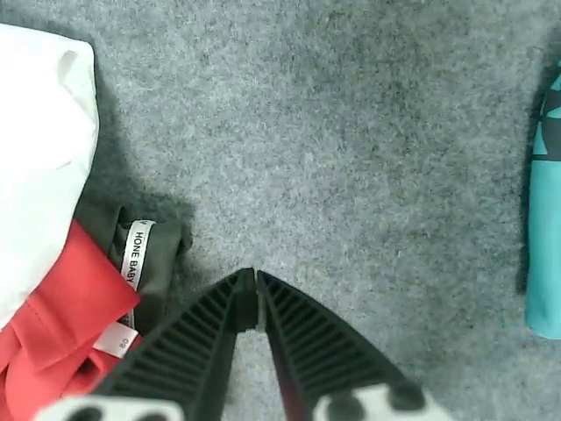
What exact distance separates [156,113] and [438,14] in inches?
5.40

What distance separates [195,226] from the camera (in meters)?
0.218

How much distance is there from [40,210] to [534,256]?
24.2 centimetres

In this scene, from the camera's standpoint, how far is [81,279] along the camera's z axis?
0.167 metres

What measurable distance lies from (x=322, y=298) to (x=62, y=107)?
16.8 centimetres

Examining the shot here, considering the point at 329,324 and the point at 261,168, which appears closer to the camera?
the point at 329,324

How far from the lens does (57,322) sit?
0.160m

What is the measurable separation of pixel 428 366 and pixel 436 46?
7.64 inches

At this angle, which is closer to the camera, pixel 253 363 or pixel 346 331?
pixel 346 331

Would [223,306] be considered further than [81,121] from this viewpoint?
No

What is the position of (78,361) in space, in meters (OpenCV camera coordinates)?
(-0.082, 0.065, 0.168)

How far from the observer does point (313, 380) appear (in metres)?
0.084

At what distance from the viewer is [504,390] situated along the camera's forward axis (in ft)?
0.886

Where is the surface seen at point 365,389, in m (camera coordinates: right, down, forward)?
(0.018, 0.036, 0.079)

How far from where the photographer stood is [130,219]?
215 millimetres

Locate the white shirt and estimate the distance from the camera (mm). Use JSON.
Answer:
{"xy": [39, 132], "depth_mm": 173}

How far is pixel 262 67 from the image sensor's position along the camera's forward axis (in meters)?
0.186

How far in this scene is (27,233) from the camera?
0.160 metres
